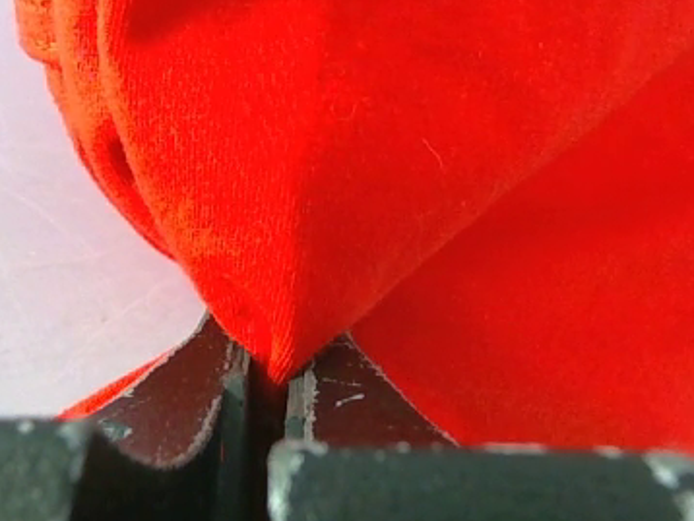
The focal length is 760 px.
Question: What distance is point [677, 246] from the camera at?
A) 377mm
B) 195mm
Answer: B)

Question: Looking at this photo, is point [144, 357] farther from the camera than point [276, 72]?
A) Yes
B) No
Answer: A)

Question: Tell me the distance from the viewpoint to point [466, 26].
A) 119mm
B) 62mm
C) 17mm
D) 33mm
Answer: A)

